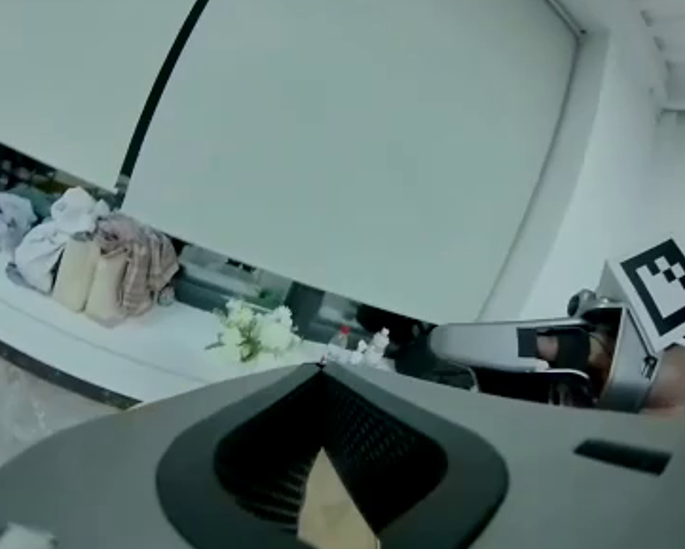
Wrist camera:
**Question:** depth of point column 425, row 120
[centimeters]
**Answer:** roughly 106.1 cm

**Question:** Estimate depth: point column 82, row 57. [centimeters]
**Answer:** roughly 59.1 cm

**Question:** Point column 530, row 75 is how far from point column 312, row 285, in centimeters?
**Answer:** roughly 154.0 cm

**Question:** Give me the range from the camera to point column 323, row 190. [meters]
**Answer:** roughly 1.041 m

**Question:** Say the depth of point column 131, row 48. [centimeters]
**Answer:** roughly 64.3 cm

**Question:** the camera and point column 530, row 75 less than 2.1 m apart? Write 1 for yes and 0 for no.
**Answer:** 1

